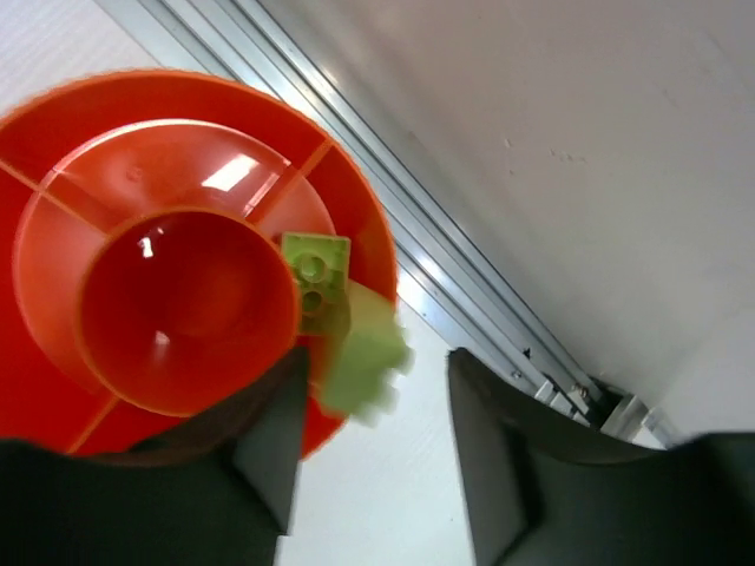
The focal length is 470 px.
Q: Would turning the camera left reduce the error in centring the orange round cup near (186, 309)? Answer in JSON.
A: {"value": "yes"}
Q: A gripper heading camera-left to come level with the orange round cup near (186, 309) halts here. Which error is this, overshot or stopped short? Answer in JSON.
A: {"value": "stopped short"}
